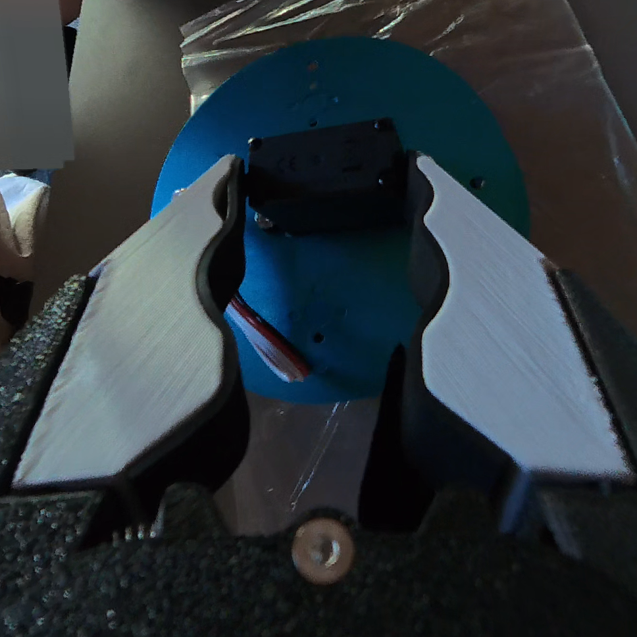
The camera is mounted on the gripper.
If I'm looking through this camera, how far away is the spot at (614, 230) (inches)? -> About 7.1 inches from the camera.
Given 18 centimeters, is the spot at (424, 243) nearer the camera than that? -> yep
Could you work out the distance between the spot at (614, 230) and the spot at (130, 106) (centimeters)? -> Roughly 23.4 centimeters.
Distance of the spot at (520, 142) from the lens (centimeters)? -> Its depth is about 19.3 centimeters.
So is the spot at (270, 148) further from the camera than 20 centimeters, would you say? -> nope
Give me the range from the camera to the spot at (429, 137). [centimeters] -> Depth: 15.4 centimeters.
